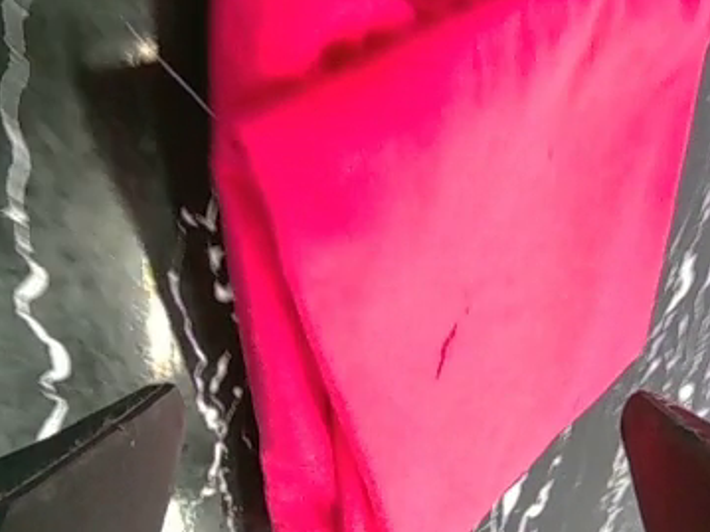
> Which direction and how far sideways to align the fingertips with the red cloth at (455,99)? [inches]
right by 0.5 in
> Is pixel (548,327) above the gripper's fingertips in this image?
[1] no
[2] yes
2
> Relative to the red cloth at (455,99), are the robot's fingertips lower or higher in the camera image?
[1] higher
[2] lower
2
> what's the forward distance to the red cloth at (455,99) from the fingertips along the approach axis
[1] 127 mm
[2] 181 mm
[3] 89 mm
3
